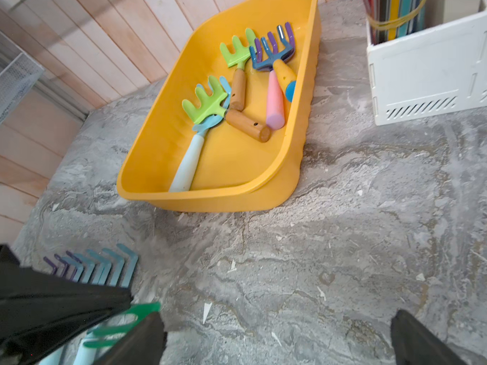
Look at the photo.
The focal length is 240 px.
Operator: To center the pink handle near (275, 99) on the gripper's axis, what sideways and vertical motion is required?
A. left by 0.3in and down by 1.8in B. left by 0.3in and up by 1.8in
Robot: B
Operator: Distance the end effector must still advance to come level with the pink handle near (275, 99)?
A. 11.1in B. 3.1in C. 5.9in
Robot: A
